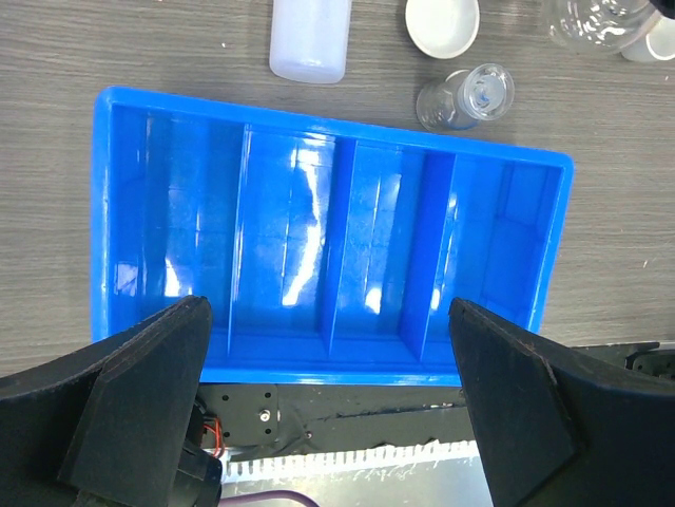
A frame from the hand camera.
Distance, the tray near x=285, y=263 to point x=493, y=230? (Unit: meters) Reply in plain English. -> Close to 0.207 m.
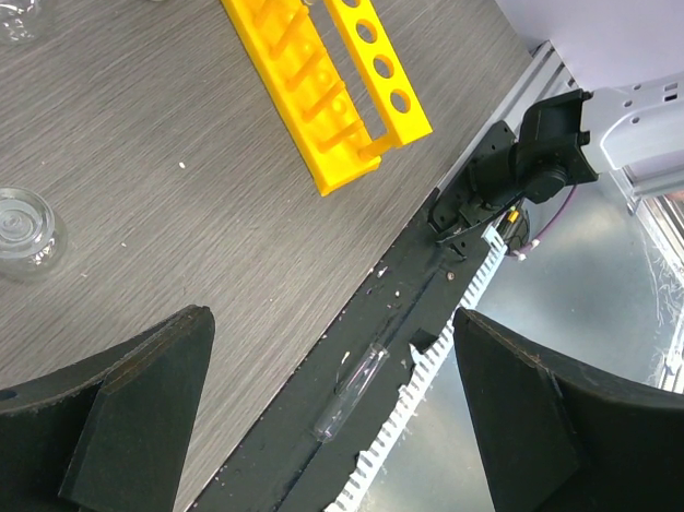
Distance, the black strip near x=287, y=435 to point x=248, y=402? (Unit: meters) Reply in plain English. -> Close to 0.046 m.
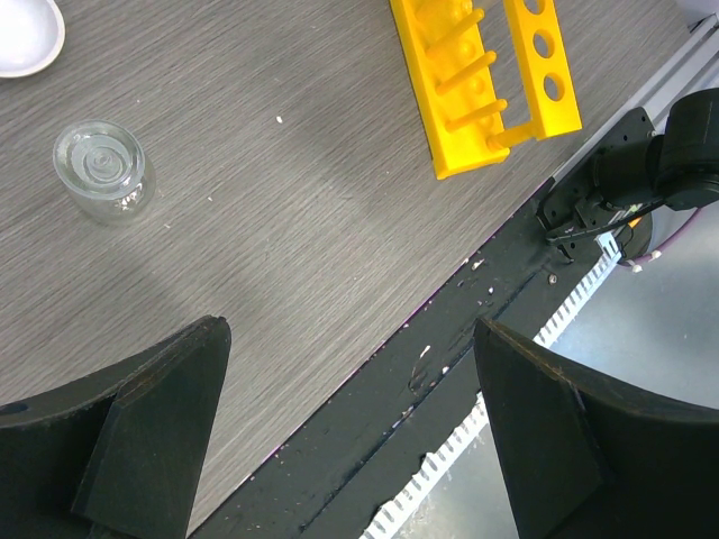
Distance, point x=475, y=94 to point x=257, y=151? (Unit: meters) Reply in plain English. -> Close to 0.195 m.
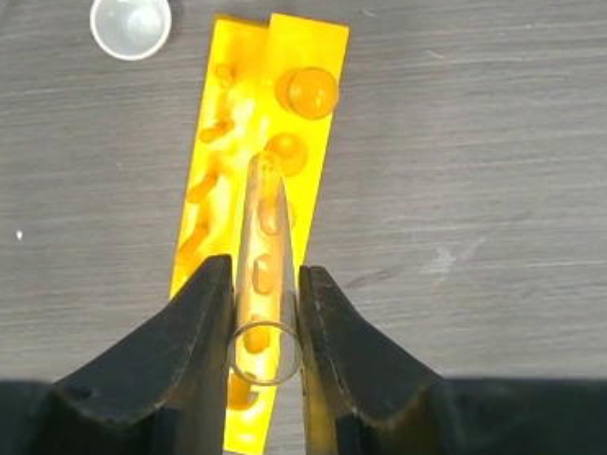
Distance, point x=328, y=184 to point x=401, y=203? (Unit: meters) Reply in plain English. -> Close to 0.049 m.
